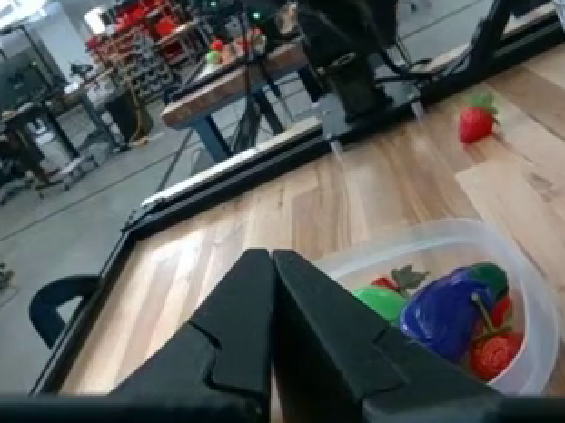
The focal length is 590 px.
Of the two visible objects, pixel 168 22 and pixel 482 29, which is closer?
pixel 482 29

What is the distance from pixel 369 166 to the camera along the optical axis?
680mm

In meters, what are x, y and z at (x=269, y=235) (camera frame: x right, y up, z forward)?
(-0.016, -0.025, 0.656)

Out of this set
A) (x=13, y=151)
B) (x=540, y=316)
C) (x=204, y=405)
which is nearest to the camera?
(x=204, y=405)

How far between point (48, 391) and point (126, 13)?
210.14 inches

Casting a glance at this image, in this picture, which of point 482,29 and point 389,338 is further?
point 482,29

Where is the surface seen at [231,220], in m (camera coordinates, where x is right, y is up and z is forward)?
(-0.066, -0.011, 0.748)

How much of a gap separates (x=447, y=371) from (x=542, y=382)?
0.234 metres

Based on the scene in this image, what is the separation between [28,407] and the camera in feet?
0.110

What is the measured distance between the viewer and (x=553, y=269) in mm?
381

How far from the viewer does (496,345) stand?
0.993 feet

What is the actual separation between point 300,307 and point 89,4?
6111 millimetres

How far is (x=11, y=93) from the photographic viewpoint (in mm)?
5461

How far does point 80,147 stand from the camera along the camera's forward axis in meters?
5.539

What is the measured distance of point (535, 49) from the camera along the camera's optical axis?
730mm

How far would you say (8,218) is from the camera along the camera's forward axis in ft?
17.299

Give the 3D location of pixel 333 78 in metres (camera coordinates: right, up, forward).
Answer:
(0.064, 0.171, 0.756)

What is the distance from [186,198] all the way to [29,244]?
14.523 ft

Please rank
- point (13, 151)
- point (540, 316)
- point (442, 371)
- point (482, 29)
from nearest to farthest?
point (442, 371), point (540, 316), point (482, 29), point (13, 151)

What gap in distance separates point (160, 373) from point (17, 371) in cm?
336.5

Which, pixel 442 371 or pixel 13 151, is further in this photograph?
pixel 13 151

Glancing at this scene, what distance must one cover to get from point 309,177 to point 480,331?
1.471ft

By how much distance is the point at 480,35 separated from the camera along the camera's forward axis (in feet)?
2.377
